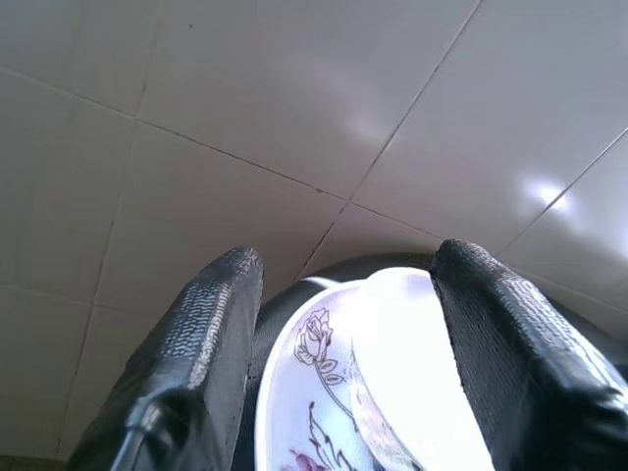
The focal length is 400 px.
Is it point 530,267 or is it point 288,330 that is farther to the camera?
point 530,267

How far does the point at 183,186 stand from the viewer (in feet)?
1.130

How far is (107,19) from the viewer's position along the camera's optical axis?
255 millimetres

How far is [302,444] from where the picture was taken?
0.582ft

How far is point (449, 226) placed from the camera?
401 mm

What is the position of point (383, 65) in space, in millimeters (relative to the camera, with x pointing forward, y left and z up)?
(292, -51, 123)

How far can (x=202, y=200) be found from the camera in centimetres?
35.7

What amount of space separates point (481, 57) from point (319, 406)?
268 mm

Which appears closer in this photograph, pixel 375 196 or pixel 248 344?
pixel 248 344

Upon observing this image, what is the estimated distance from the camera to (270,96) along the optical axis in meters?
0.300

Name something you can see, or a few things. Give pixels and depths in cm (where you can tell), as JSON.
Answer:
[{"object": "bowl", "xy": [412, 343]}, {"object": "plate", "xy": [299, 393], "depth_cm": 19.7}]

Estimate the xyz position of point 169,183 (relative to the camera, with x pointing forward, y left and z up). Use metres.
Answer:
(0.342, 0.124, 0.041)

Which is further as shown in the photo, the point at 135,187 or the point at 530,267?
the point at 530,267

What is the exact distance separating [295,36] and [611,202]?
356mm

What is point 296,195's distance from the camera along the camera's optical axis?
36.2 centimetres

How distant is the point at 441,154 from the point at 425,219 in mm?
71

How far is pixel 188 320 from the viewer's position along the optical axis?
0.065m

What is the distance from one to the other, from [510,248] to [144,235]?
377 mm
